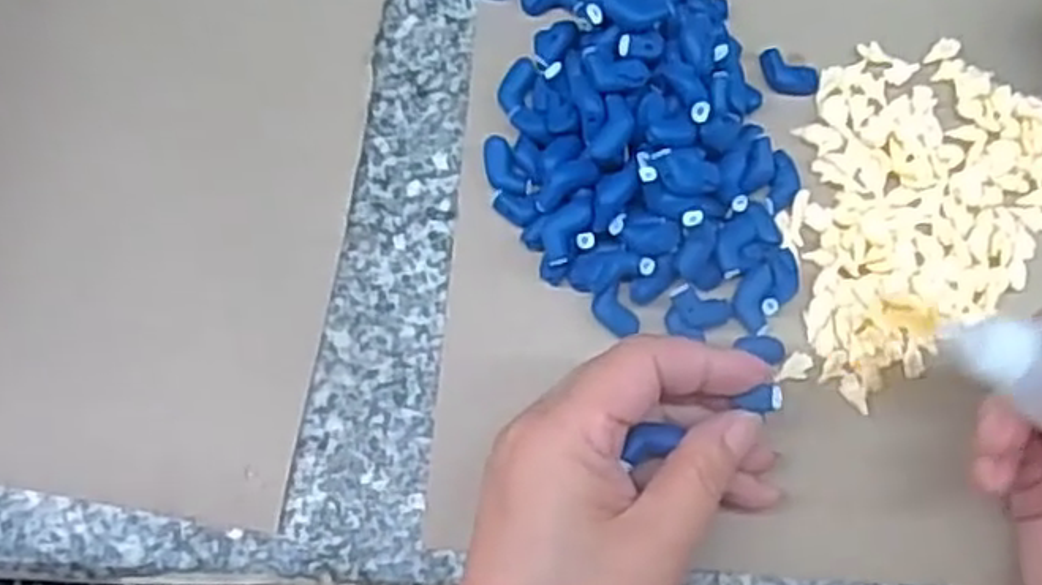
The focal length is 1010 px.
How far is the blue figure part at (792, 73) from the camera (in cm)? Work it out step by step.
Opposite edges: (758, 59), (818, 89)
Physical size ≈ 2.3 cm
Size in pixels = sqrt((818 - 758)^2 + (89 - 59)^2) = 67 px
Depth = focal length * physical size / size in pixels = 1010 * 2.3 / 67 = 34.7 cm
